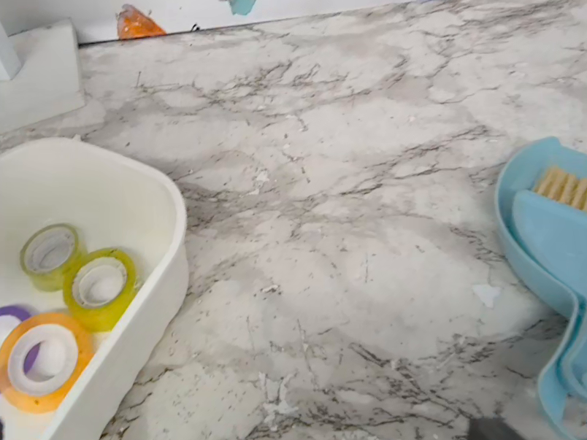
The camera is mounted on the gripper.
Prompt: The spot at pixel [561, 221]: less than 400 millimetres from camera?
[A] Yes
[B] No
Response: A

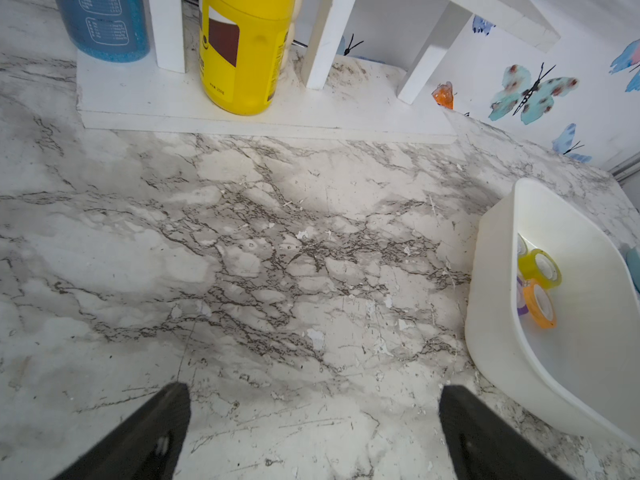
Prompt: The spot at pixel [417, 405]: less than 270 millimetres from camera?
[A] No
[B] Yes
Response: B

